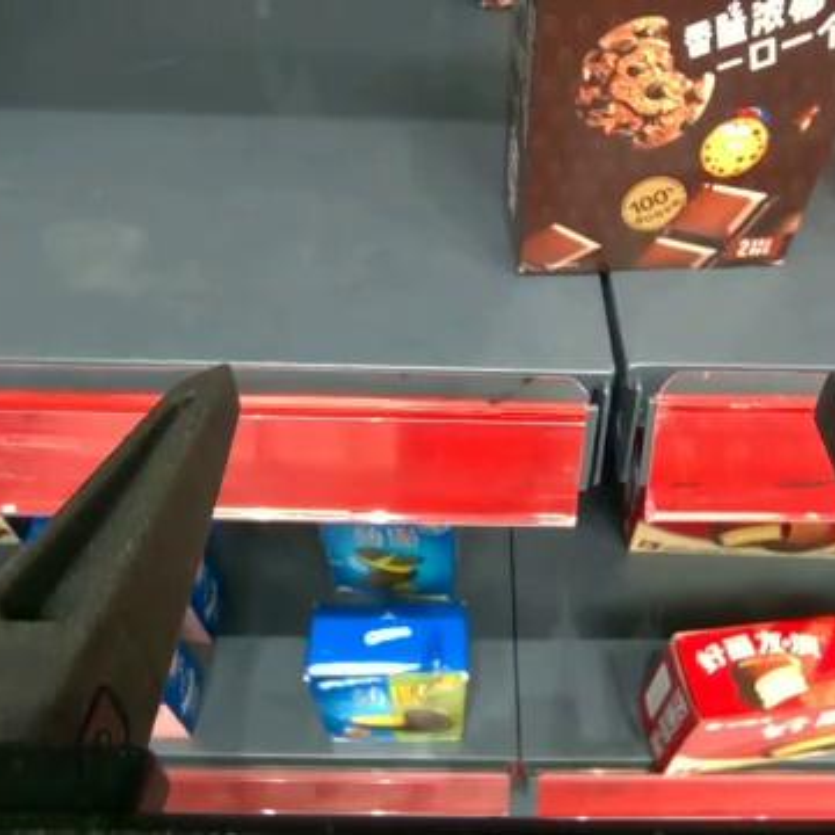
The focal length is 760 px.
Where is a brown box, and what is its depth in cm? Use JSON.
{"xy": [680, 93], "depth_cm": 20.6}
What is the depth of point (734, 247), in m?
0.248
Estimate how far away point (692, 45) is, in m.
0.195
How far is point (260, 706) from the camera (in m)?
0.573
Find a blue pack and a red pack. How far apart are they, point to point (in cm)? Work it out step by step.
Blue pack: pixel (386, 650), depth ≈ 46.9 cm
Red pack: pixel (785, 687), depth ≈ 47.6 cm
Gap across the image ≈ 25.2 cm
Depth gap = 47.6 - 46.9 = 0.7 cm
Total distance = √(gap across the image² + depth gap²) = √(25.2² + 0.7²) = 25.2 cm
